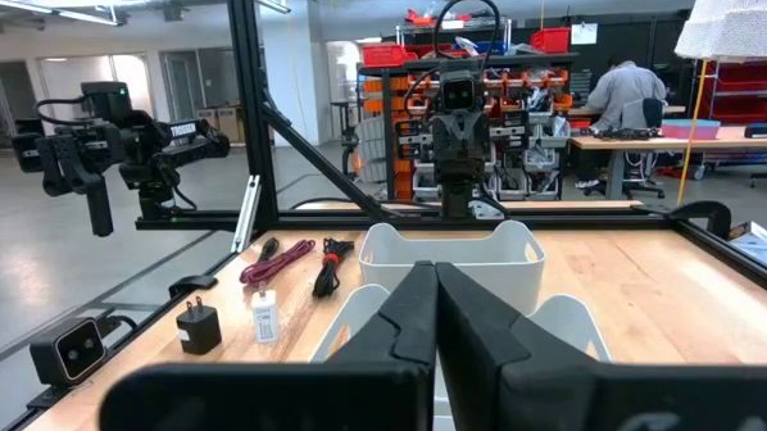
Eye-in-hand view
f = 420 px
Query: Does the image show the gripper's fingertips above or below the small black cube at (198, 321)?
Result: above
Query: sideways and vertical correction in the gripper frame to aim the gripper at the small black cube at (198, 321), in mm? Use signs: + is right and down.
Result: -207, 199
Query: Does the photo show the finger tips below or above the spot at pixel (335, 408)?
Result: above
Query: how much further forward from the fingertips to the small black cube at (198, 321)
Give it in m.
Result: 0.254
